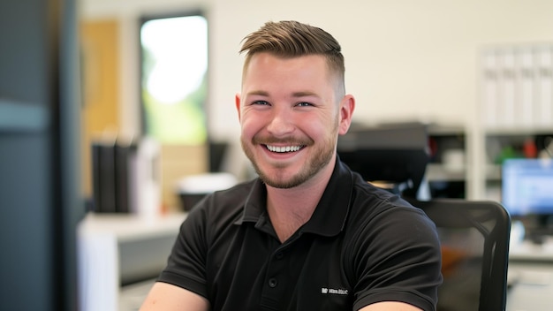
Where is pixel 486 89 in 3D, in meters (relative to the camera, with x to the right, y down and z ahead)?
(1.19, -0.37, 3.28)

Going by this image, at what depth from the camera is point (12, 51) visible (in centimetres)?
20

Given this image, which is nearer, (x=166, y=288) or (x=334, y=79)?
(x=334, y=79)

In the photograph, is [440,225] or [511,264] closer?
[440,225]

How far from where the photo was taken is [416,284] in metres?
0.90

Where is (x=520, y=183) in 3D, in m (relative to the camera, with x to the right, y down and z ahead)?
(1.25, 0.14, 2.96)

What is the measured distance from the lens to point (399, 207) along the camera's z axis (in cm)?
100

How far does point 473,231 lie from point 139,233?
137 centimetres

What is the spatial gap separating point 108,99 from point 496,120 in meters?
3.39

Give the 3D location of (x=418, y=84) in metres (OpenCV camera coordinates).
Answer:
(1.02, -0.51, 4.13)

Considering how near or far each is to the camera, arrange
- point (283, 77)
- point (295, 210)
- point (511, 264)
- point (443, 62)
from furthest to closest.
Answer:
point (443, 62)
point (511, 264)
point (295, 210)
point (283, 77)

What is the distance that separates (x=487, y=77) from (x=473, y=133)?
1.26 ft

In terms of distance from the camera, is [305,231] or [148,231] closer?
[305,231]

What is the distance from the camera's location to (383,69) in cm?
406

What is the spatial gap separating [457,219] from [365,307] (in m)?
0.35

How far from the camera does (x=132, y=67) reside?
512 cm

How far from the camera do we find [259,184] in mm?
1160

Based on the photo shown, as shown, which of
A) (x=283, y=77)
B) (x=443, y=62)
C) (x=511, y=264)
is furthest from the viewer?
(x=443, y=62)

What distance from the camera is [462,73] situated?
158 inches

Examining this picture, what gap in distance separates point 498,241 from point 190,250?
0.59m

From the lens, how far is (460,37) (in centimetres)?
291

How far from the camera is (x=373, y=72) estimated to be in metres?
3.12

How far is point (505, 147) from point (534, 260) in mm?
1344
